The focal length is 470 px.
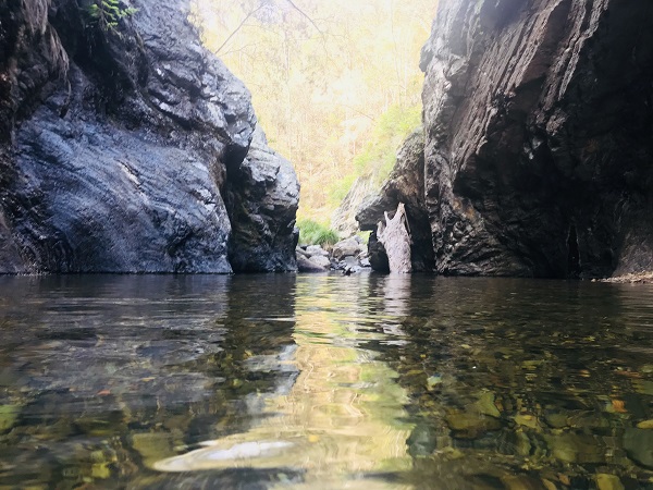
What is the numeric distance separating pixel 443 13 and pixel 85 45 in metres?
9.29

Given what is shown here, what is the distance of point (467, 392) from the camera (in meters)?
1.21

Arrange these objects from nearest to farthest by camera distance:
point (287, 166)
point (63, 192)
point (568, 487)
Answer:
point (568, 487) → point (63, 192) → point (287, 166)

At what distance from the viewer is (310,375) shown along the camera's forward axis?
4.57 feet

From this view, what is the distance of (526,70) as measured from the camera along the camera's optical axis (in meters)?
8.38

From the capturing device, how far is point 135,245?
8531 mm

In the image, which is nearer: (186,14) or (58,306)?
(58,306)

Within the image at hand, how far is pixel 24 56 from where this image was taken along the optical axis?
707cm

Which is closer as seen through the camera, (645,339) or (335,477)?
(335,477)

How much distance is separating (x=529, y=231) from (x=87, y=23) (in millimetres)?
10148

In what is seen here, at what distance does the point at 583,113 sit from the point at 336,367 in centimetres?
801

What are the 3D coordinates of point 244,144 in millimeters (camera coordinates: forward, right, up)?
(12570, -2201, 2697)

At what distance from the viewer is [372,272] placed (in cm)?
1580

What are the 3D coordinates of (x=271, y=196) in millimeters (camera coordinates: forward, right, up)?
(14656, -1717, 1513)

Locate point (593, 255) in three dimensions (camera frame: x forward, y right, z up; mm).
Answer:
(9133, 5201, -201)

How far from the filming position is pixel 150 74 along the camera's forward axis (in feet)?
35.2

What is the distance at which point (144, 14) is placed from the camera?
11.0 metres

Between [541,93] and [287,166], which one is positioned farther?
[287,166]

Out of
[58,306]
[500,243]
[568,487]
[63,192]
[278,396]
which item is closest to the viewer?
[568,487]

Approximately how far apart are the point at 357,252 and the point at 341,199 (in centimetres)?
1651

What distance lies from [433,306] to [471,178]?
8402mm

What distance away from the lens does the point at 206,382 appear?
1274 mm

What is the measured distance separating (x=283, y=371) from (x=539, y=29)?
8756mm
